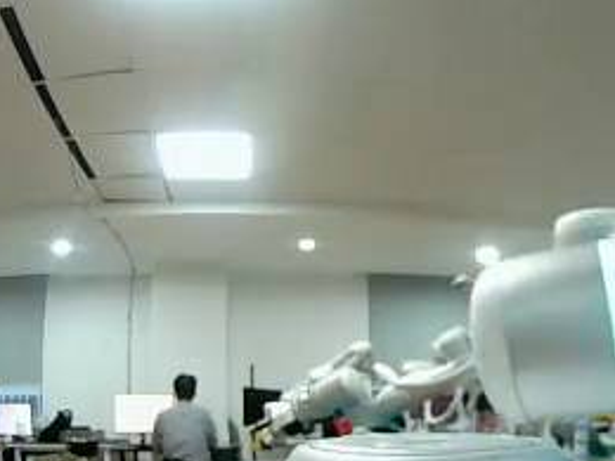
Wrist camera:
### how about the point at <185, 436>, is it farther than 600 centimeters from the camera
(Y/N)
N

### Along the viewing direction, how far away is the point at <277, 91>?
About 265.1 centimeters

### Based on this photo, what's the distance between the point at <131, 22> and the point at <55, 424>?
About 376.2 centimeters

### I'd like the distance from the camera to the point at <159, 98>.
About 263.0 centimeters

